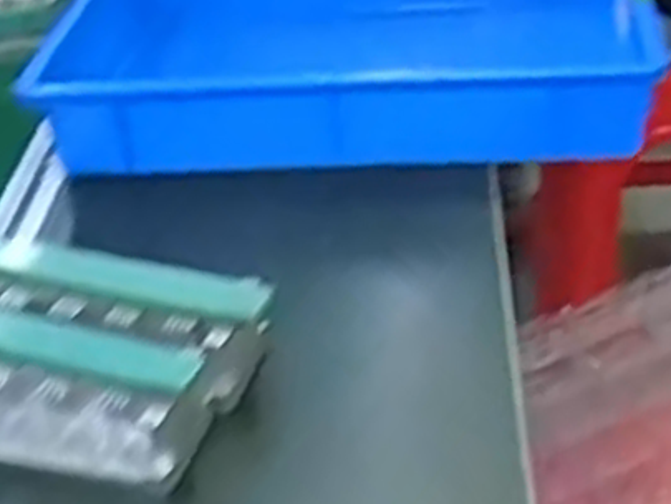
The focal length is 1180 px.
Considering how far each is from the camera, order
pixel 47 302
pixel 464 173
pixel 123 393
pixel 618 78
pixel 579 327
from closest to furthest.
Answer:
pixel 123 393 → pixel 47 302 → pixel 618 78 → pixel 464 173 → pixel 579 327

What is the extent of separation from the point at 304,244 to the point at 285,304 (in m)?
0.049

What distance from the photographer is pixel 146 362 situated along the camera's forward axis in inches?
22.60

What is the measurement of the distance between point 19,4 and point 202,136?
1.080 ft

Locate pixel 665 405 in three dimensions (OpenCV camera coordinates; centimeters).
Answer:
(25.9, 12.0, 93.1)

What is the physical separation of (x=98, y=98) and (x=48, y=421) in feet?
0.876

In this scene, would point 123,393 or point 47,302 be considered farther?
point 47,302

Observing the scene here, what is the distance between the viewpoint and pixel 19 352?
59.3cm

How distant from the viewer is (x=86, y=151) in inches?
31.96

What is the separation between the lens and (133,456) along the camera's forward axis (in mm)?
585

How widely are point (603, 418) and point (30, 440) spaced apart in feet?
1.606

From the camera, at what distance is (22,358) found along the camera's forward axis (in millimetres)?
592

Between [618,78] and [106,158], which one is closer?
[618,78]

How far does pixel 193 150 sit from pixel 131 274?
7.85 inches

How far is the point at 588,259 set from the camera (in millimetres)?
1660

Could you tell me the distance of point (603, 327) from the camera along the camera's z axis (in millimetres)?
998

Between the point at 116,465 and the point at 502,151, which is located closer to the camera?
the point at 116,465

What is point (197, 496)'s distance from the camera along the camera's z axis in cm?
59.3

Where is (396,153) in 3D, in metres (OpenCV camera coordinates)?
(0.042, -0.068, 0.809)

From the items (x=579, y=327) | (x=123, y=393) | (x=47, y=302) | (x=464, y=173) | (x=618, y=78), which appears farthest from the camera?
(x=579, y=327)

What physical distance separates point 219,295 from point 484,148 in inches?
10.20

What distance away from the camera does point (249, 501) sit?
23.38 inches

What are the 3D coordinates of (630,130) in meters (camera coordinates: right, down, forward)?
(0.191, -0.079, 0.757)
